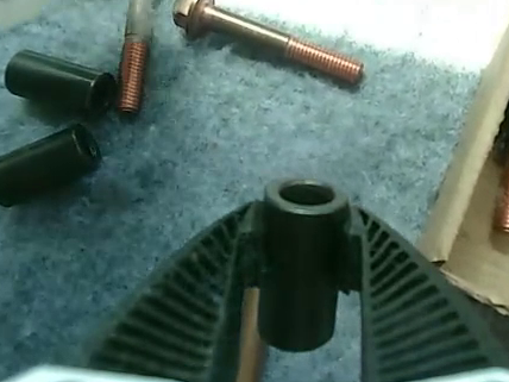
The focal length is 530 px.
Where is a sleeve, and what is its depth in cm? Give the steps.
Location: (296, 280)
Edge pixels: (302, 352), (308, 180)
Span in pixels = sqrt((308 - 302)**2 + (352 - 180)**2) = 172 px
Physical span ~ 3.7 cm
Distance from the camera = focal length * physical span / span in pixels = 530 * 3.7 / 172 = 11.4 cm
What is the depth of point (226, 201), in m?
0.193
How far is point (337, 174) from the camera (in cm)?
19.5
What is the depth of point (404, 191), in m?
0.192
